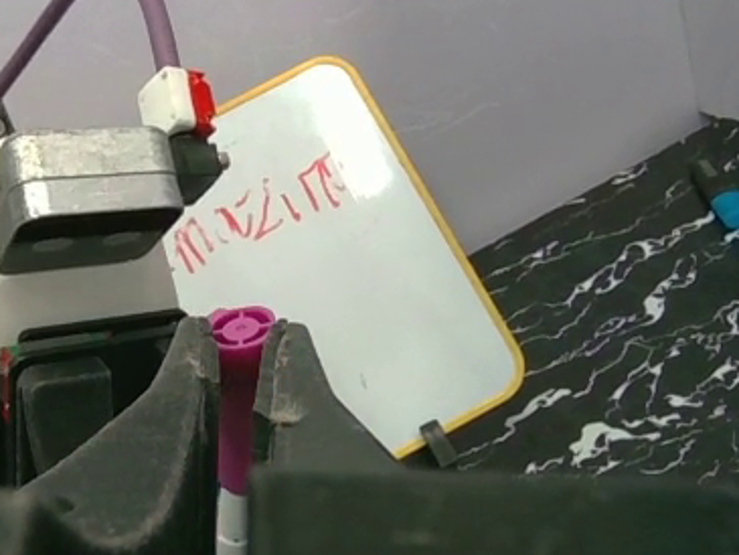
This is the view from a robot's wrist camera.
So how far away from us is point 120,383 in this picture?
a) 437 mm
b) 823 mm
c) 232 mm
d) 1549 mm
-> c)
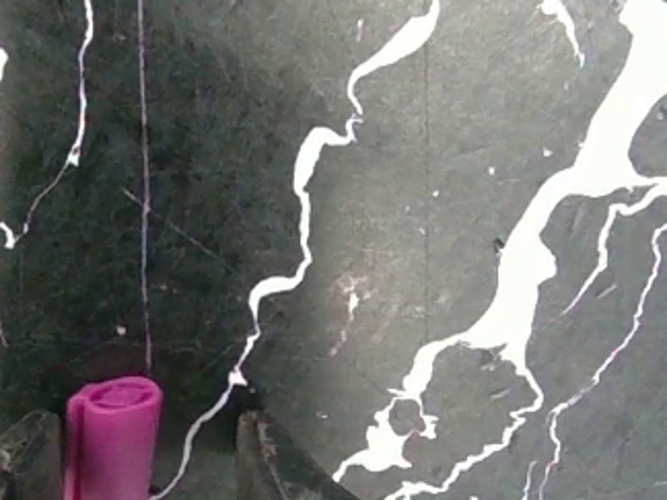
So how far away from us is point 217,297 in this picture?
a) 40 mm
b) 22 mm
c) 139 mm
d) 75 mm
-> c)
